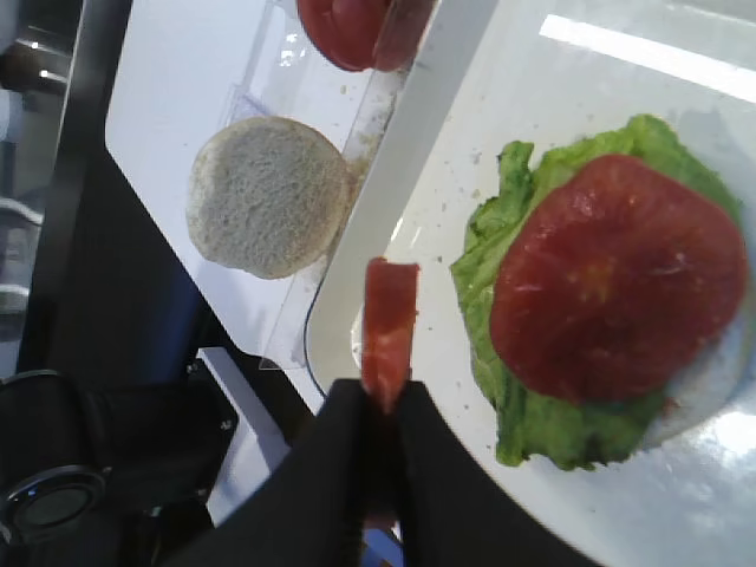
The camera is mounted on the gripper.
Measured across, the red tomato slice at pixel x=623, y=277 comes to 0.08 m.
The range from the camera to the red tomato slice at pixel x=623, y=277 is 0.17 m.
